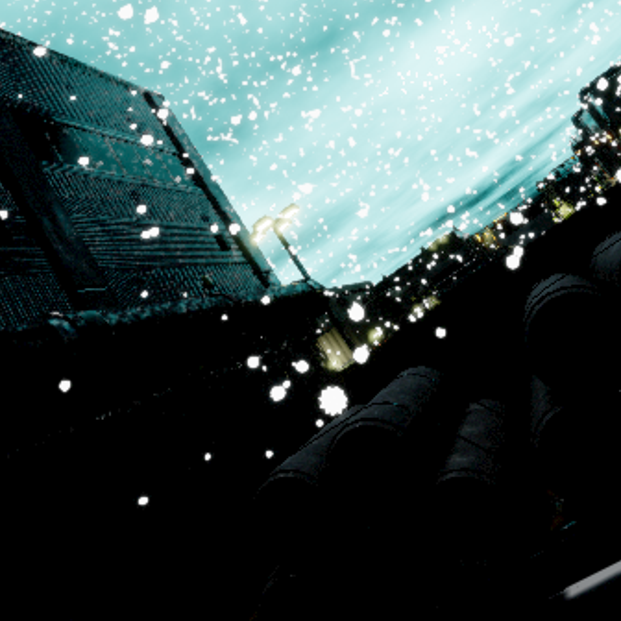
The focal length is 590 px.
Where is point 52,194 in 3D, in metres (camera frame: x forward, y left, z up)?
(12.80, 5.33, 2.49)

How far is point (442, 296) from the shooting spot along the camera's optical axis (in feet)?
59.8

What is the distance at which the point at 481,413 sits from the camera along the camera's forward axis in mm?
6484

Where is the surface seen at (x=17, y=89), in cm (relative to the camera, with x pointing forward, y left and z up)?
(1432, 691, 533)

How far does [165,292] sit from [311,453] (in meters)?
9.52

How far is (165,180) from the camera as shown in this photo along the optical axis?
59.7 feet

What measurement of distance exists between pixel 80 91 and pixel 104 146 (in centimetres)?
194

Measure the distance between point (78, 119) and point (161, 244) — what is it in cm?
407

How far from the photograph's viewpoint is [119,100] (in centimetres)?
1843

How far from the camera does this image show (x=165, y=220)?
1651 cm

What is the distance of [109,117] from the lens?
17316mm

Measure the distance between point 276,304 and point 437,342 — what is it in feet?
16.3

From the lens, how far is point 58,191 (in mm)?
13405

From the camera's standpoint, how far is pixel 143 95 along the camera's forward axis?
2014 centimetres

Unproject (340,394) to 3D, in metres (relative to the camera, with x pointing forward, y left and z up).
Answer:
(2.59, -0.14, -0.35)

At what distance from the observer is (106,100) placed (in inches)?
698
